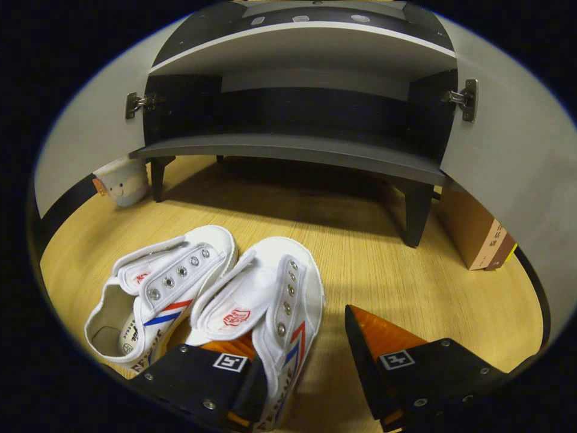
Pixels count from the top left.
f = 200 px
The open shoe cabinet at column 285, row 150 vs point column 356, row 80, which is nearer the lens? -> The open shoe cabinet at column 285, row 150.
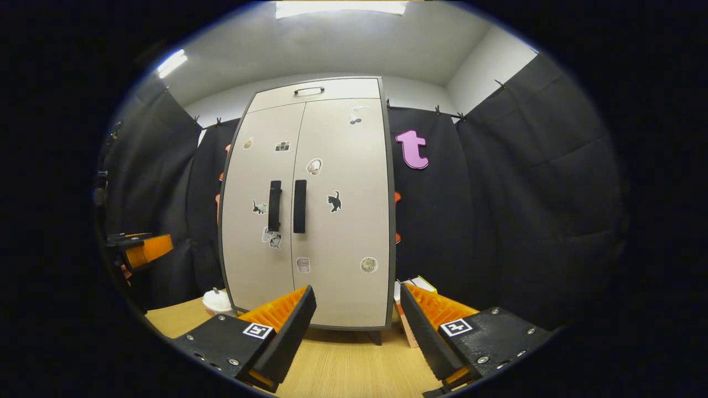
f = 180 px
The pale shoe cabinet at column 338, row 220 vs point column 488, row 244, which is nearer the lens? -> The pale shoe cabinet at column 338, row 220.
